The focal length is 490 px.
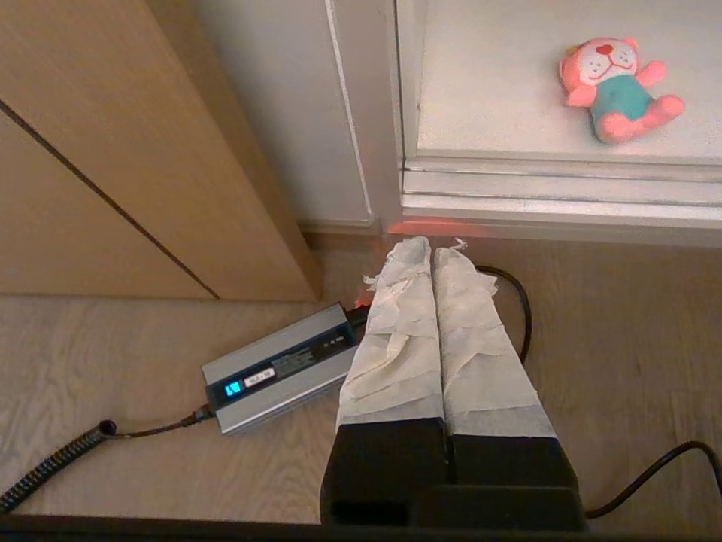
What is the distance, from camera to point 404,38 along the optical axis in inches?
22.48

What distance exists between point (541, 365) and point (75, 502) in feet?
2.189

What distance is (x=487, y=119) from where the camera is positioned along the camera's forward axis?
0.749 m

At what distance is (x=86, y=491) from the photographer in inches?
26.66

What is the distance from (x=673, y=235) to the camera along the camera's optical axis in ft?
2.305

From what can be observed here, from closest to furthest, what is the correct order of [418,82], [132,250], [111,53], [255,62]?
[111,53] → [255,62] → [132,250] → [418,82]

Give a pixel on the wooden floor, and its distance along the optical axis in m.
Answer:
(650, 339), 0.671 m

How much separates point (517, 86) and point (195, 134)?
56.5 cm

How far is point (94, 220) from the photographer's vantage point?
1.749 feet

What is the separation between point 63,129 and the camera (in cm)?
39.5

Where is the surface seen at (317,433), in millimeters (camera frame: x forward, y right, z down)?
(671, -60, 223)

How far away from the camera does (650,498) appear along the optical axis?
1.950 ft

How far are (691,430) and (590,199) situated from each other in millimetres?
338

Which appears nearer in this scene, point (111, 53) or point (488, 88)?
point (111, 53)

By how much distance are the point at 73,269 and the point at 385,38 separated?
0.516 m

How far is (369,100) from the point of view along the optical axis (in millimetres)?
514

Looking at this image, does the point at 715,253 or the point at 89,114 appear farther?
the point at 715,253

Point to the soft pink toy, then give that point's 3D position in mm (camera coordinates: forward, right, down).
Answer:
(615, 87), at (671, 356, -256)

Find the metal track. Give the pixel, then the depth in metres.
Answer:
[611,187], 0.693 metres

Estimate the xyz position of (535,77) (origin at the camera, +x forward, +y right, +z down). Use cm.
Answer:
(77.0, 27.7, -30.7)
